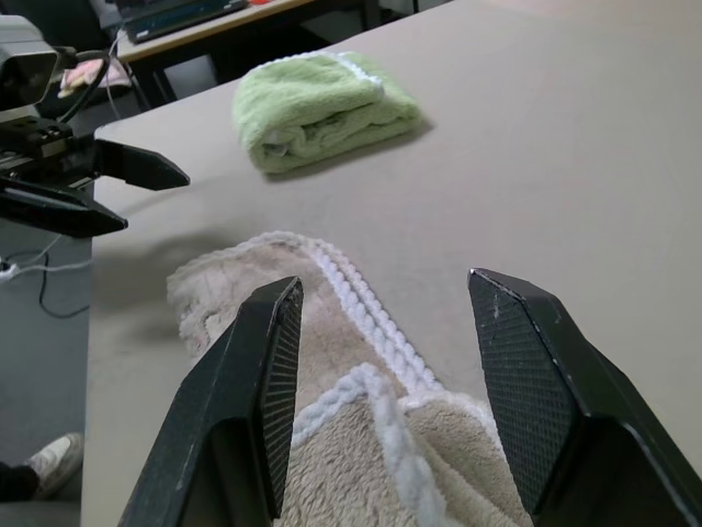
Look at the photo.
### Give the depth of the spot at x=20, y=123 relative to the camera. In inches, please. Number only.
10.4

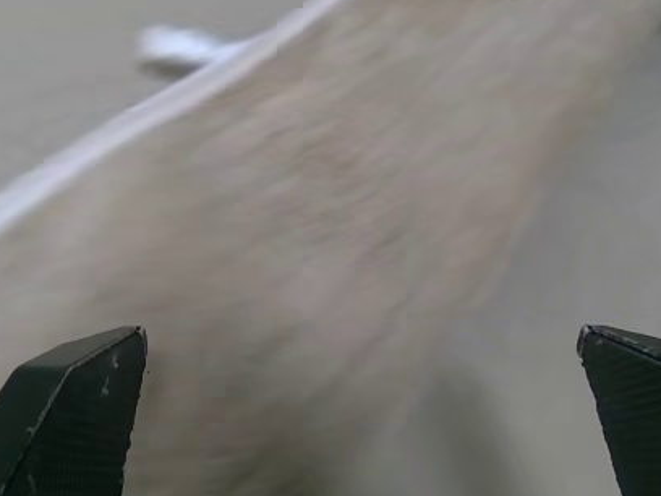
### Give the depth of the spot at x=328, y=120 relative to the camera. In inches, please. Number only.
6.0

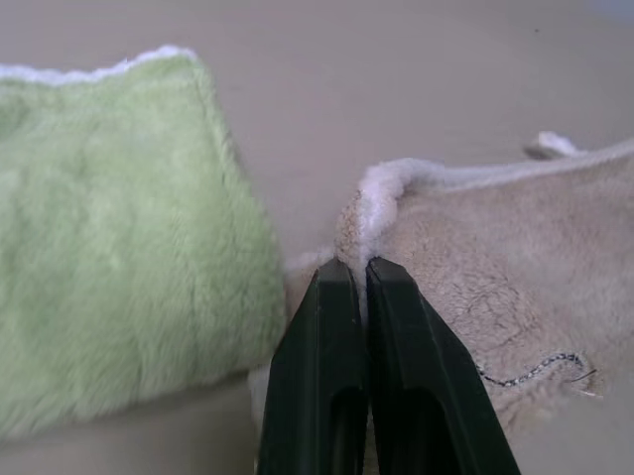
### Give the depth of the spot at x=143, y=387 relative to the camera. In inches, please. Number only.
3.6

